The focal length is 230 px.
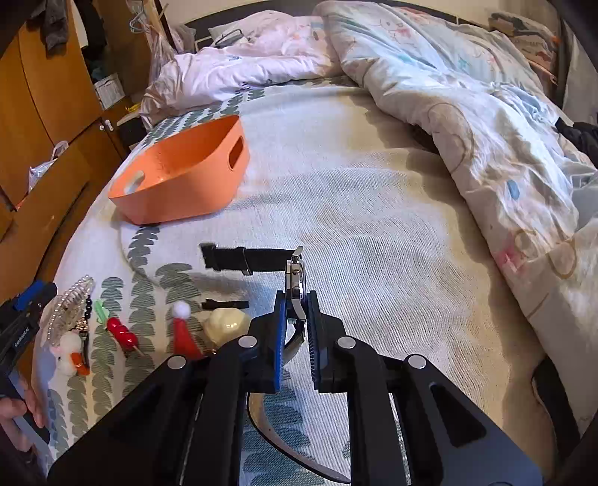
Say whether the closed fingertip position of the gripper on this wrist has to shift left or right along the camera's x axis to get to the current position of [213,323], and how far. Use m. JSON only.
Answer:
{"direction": "left", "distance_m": 0.053}

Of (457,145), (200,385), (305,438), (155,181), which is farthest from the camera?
(155,181)

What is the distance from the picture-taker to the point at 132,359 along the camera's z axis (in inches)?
6.35

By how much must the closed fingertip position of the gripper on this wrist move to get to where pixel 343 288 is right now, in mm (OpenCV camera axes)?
(37, 2, 46)

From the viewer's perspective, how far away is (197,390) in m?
0.06

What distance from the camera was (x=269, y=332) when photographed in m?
0.08

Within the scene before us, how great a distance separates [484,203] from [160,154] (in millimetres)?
449

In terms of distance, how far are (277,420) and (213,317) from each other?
79 mm

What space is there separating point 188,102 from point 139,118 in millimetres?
798

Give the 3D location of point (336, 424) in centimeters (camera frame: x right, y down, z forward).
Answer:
(2.5, 11.3, 10.7)

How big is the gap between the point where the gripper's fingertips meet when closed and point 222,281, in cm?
8.4

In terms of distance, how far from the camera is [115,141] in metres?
1.06

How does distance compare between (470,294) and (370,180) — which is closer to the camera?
(470,294)

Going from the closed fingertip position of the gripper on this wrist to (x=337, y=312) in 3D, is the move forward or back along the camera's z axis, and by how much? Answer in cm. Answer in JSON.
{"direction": "forward", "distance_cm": 3.6}

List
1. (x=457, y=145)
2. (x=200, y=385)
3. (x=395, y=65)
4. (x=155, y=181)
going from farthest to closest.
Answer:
(x=395, y=65), (x=155, y=181), (x=457, y=145), (x=200, y=385)

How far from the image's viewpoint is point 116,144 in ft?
3.54

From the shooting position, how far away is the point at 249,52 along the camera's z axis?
57.6 cm

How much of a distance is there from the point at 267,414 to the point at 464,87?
0.75 metres

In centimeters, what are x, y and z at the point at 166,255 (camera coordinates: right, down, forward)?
(-13.8, 1.7, 22.0)

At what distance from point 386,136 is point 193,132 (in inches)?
11.65

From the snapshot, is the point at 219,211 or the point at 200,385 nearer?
the point at 200,385

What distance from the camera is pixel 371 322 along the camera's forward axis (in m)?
0.16

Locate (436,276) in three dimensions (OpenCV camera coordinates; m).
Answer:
(0.118, 0.030, 0.165)

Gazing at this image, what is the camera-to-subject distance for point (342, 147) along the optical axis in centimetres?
30.9

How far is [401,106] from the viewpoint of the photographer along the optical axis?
0.30 metres

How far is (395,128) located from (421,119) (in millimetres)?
85

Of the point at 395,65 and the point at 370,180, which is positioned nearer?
the point at 370,180
